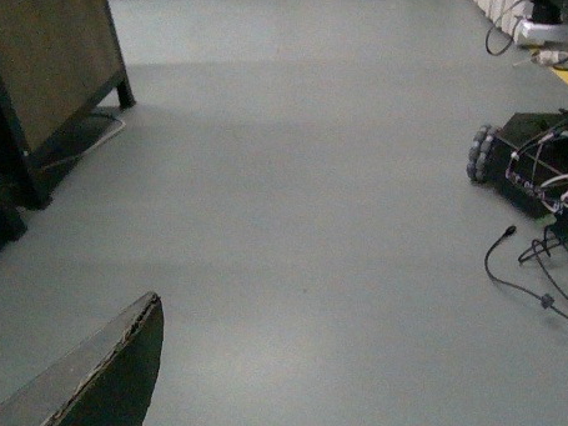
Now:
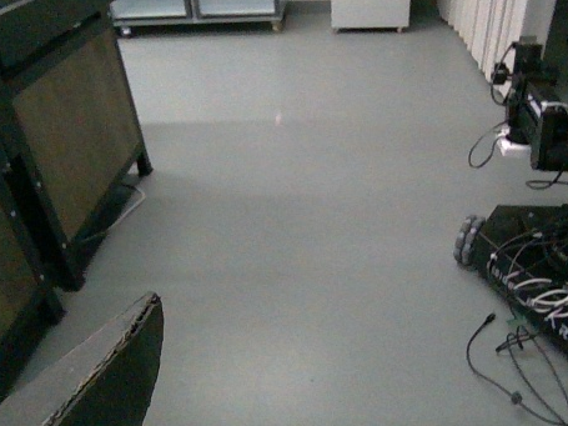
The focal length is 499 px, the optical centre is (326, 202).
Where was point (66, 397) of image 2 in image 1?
on the gripper
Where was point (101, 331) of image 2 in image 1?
on the gripper
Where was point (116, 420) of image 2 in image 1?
on the gripper
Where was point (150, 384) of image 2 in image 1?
on the gripper
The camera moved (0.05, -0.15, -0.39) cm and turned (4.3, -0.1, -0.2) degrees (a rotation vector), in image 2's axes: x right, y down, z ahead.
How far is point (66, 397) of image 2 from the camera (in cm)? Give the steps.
Match in image 1: it moves with the camera, so can't triangulate
Depth by eye ~ 7.0 cm
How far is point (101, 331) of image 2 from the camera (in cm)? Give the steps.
Match in image 1: it moves with the camera, so can't triangulate
Depth by eye ~ 8.5 cm
